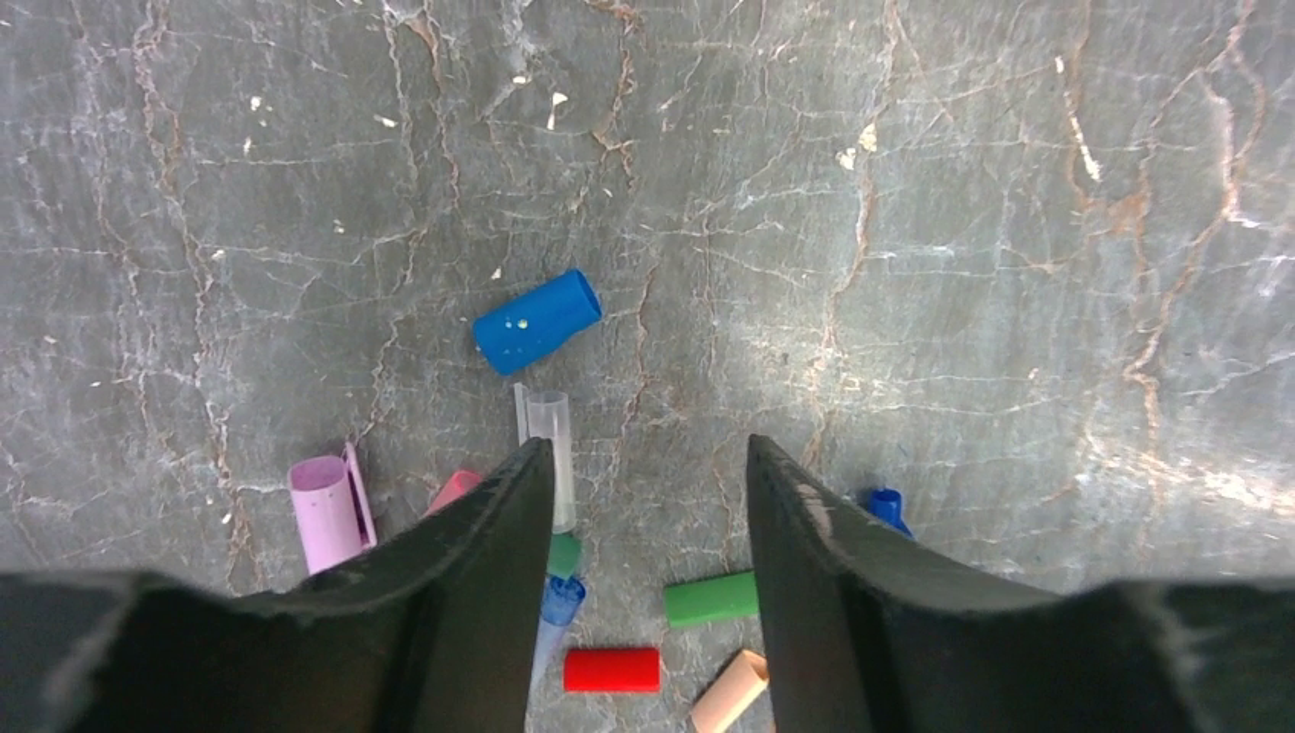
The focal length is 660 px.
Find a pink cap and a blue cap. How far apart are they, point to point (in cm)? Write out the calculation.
Pink cap: at (330, 503), depth: about 17.3 cm
Blue cap: at (527, 327), depth: about 17.1 cm
Offset across the image: about 7.0 cm
Depth offset = 17.3 - 17.1 = 0.2 cm
Straight-line distance = sqrt(offset across the image^2 + depth offset^2) = sqrt(7.0^2 + 0.2^2) = 7.0 cm
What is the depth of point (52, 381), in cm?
18.3
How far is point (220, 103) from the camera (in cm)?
16.2
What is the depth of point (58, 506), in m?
0.194
